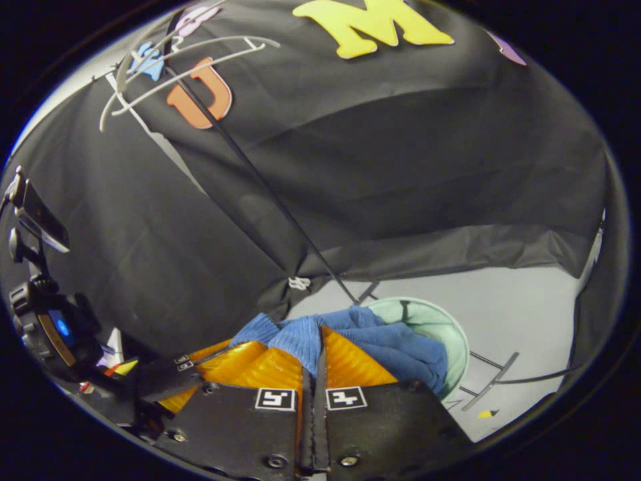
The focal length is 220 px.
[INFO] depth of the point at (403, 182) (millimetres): 623
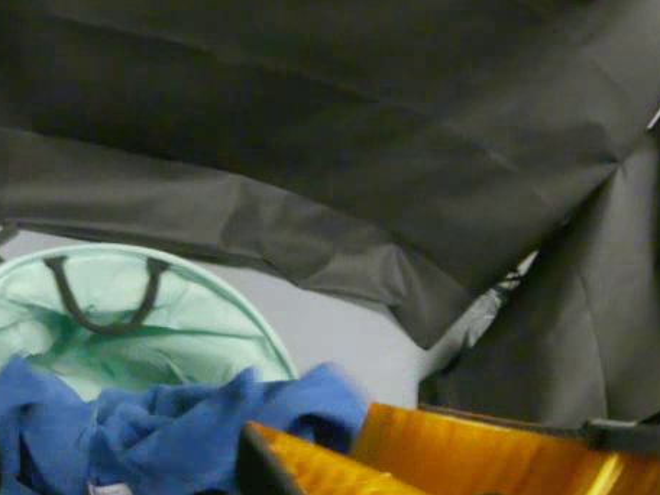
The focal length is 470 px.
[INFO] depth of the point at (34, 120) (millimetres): 534
